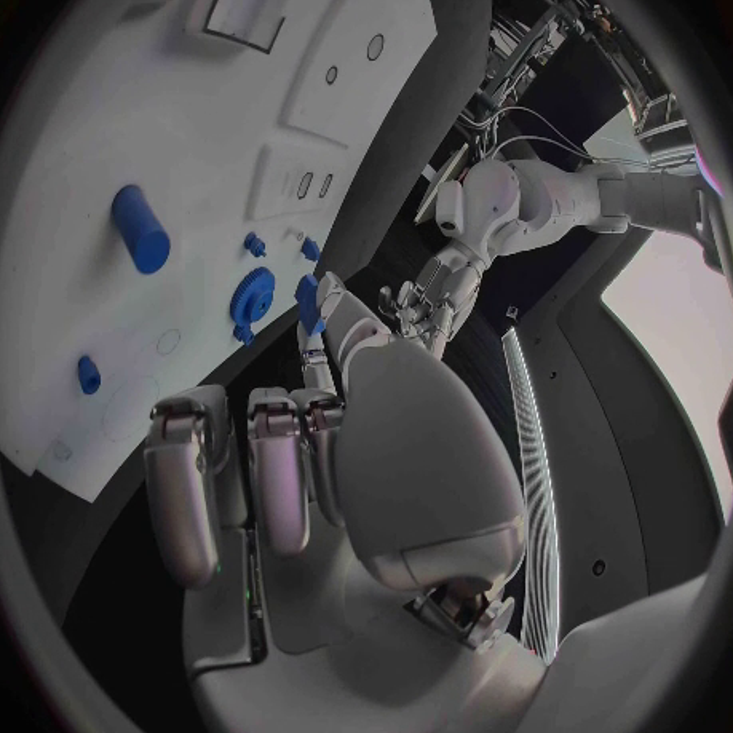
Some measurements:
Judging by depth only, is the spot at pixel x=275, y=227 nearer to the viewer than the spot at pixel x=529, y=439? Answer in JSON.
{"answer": true}
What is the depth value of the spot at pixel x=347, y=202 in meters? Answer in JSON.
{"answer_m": 0.297}
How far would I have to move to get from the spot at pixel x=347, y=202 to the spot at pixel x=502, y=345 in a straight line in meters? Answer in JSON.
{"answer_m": 3.171}
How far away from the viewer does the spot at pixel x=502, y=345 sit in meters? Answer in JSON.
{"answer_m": 2.748}
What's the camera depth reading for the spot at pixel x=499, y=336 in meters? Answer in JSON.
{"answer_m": 2.869}
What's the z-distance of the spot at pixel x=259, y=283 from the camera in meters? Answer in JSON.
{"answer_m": 0.206}
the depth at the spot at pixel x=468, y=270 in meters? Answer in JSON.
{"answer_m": 0.238}
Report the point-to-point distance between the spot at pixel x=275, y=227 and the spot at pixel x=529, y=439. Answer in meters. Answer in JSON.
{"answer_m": 2.092}
